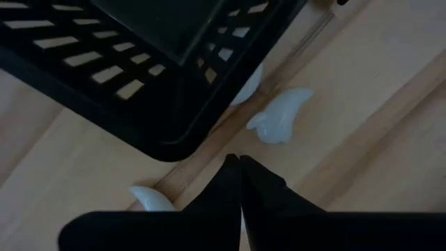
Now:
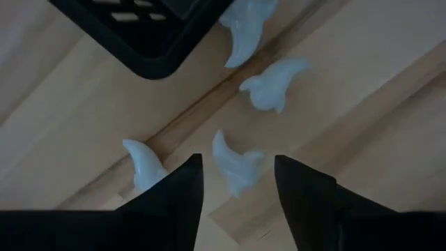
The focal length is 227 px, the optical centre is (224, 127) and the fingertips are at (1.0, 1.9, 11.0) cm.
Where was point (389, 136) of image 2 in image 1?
[396, 148]
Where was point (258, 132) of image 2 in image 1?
[268, 163]
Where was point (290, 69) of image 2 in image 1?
[295, 100]
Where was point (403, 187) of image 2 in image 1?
[412, 194]
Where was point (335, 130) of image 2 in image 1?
[343, 149]
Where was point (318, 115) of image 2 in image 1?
[325, 138]
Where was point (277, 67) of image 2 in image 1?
[281, 100]
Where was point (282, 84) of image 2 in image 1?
[288, 117]
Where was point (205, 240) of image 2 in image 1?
out of view
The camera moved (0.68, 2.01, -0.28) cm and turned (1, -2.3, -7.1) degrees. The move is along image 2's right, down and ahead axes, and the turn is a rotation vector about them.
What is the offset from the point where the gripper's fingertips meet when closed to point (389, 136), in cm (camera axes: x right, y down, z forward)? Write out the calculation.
Same point in image 1: (396, 148)
Lens distortion: small
Corrected for the turn = (396, 148) rotated by (-1, 2.3, 7.1) degrees = (407, 175)
Parallax in y = 175 - 136 = 39 px
Pixels from centre = 175 - 127 = 48 px
Depth = (focal length * move down - pixels from centre * move ahead) / parallax = (227 * 2.01 - 48 * (-0.28)) / 39 = (456.27 - (-13.44)) / 39 = 469.71 / 39 = 12.0 cm
Right of the camera: about 8.9 cm
Down from the camera: about 0.5 cm
Offset = (right, down, depth) - fingertips = (8.9, 0.5, 12.0) - (1.0, 1.9, 11.0) = (7.9, -1.4, 1.0) cm
Between the fingers? no
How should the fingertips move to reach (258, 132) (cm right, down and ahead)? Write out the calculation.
Same point in image 1: (268, 163)
Lens distortion: small
Corrected for the turn = (268, 163) rotated by (-1, 2.3, 7.1) degrees = (273, 173)
Parallax in y = 173 - 132 = 41 px
Pixels from centre = 173 - 127 = 46 px
Depth = (focal length * move down - pixels from centre * move ahead) / parallax = (227 * 2.01 - 46 * (-0.28)) / 41 = (456.27 - (-12.88)) / 41 = 469.15 / 41 = 11.4 cm
Right of the camera = (x - centre x) * depth / focal length = (258 - 224) * 11.4 / 227 = 1.7 cm
Down from the camera = (y - centre y) * depth / focal length = (132 - 127) * 11.4 / 227 = 0.3 cm
Offset = (right, down, depth) - fingertips = (1.7, 0.3, 11.4) - (1.0, 1.9, 11.0) = (0.7, -1.6, 0.4) cm
Between the fingers? maybe
